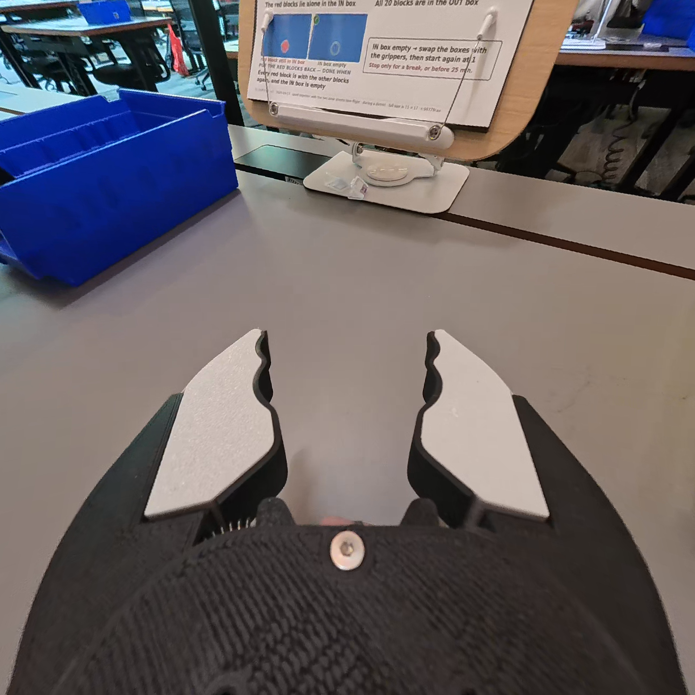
[request] Depth-wise, how much farther is point (269, 5) than point (38, 538)?
Options: 14.4 cm | 6.3 cm | 9.5 cm | 4.1 cm
[reply] 14.4 cm
[request] In this image, which is closer: point (273, 51) or point (23, 230)?
Options: point (23, 230) | point (273, 51)
[reply] point (23, 230)
[request] How far is point (577, 42) from where the picture was taken?
Options: 106.7 cm | 163.3 cm | 249.9 cm | 69.7 cm
[reply] 106.7 cm
[request] Between point (664, 229) and point (17, 473), which is at greater depth?
Options: point (664, 229) | point (17, 473)
[reply] point (664, 229)
